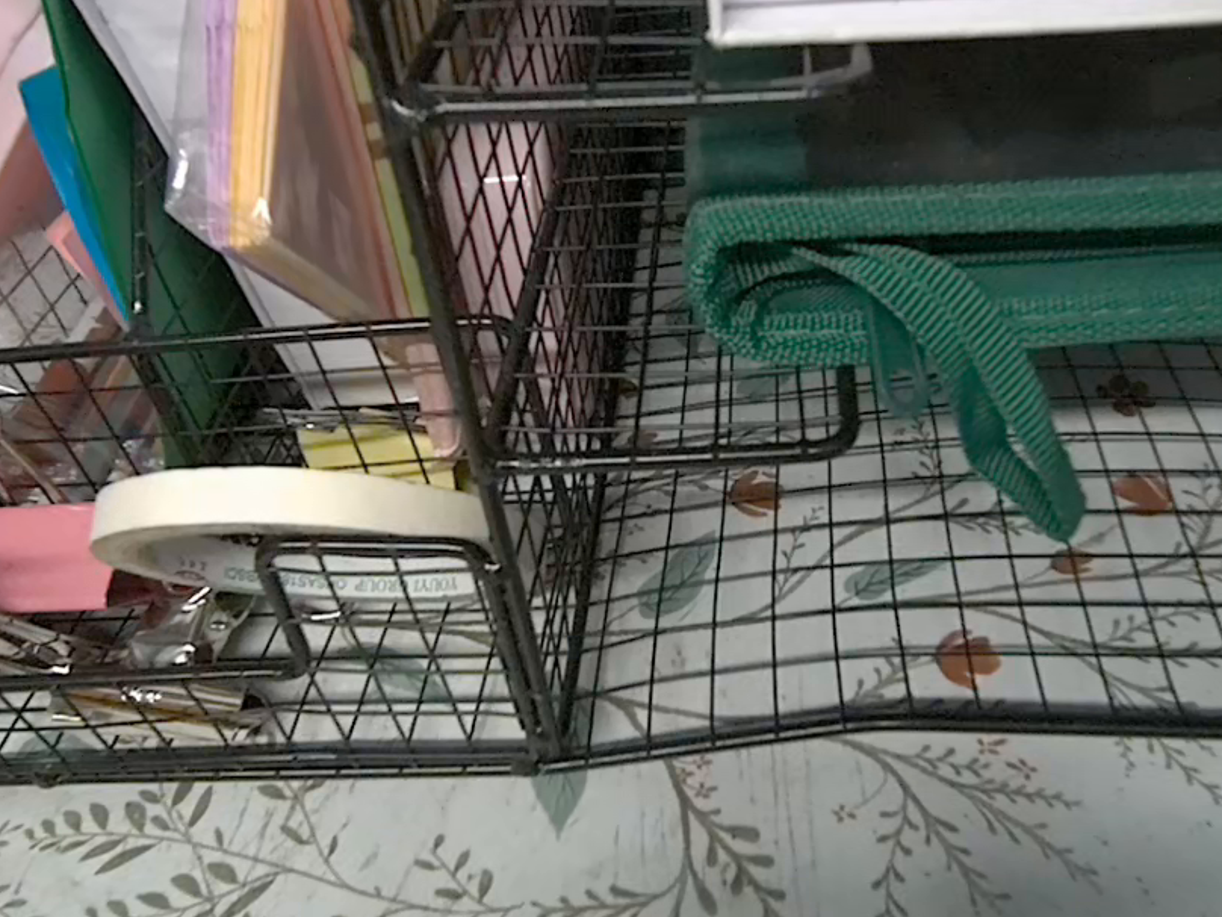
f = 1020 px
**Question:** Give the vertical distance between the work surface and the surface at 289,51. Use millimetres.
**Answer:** About 139 millimetres.

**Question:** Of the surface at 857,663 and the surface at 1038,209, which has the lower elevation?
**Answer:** The surface at 857,663.

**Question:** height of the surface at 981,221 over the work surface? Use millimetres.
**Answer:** About 117 millimetres.

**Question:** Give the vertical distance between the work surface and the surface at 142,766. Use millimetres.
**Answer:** About 0 millimetres.

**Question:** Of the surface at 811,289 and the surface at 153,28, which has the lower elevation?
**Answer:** The surface at 811,289.

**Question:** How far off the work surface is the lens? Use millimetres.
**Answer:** About 205 millimetres.

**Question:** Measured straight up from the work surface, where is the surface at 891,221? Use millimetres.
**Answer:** About 118 millimetres.

